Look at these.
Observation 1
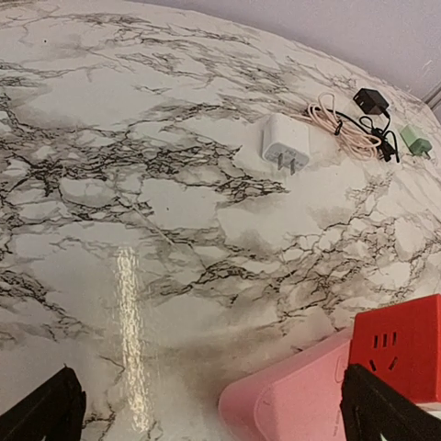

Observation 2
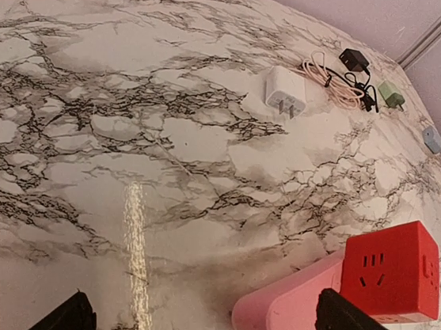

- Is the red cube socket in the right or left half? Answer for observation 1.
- Right.
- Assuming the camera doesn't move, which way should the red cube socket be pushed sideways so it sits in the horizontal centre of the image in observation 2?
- Left.
